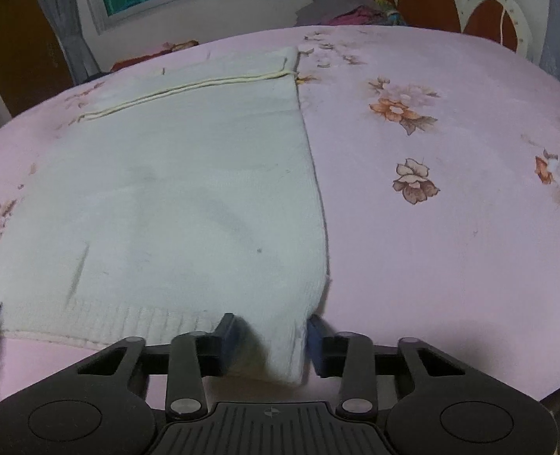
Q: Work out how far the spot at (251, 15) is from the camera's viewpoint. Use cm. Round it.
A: 166 centimetres
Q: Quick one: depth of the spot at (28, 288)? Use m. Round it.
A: 0.21 metres
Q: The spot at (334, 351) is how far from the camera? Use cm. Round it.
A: 9 centimetres
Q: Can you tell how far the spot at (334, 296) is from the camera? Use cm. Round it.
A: 18 centimetres
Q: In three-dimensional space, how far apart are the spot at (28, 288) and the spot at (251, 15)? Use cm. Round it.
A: 213 centimetres
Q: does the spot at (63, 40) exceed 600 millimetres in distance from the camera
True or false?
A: true
